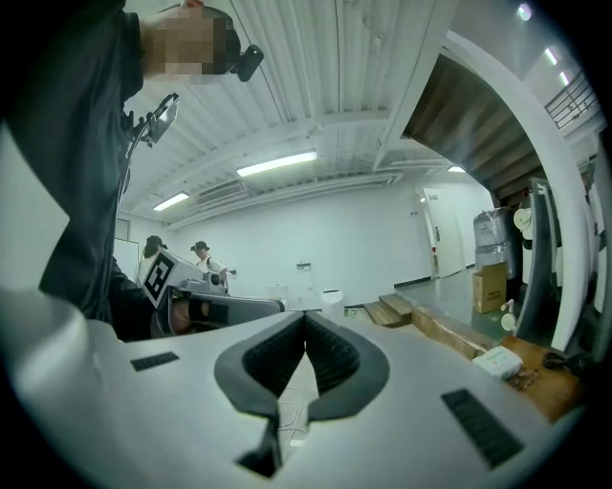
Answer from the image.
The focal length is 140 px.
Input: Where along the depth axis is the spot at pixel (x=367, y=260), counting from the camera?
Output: Somewhere near 2.80 m.
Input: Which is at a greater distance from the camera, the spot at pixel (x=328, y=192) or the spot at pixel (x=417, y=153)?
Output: The spot at pixel (x=328, y=192) is further.
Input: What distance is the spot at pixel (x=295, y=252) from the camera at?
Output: About 3.09 m from the camera.
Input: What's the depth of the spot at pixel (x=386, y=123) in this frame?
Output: I'd say 1.40 m.
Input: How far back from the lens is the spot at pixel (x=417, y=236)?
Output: Around 2.64 m.
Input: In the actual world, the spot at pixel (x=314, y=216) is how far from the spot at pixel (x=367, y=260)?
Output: Just about 1.45 m.
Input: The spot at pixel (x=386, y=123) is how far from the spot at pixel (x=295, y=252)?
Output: Just about 2.73 m.
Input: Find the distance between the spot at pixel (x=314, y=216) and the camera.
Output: The depth is 3.09 m.
